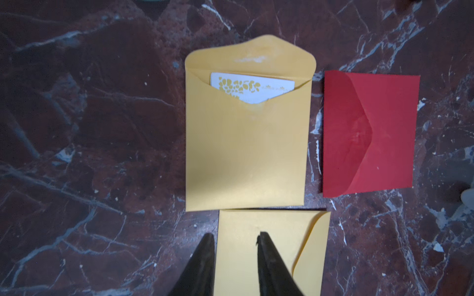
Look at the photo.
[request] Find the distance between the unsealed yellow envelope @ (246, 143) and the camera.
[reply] 14.6 cm
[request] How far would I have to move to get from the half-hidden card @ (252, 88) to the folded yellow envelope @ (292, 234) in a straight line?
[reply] 13.4 cm
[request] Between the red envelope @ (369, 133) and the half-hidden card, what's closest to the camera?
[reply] the half-hidden card
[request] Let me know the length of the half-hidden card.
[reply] 6.4 cm
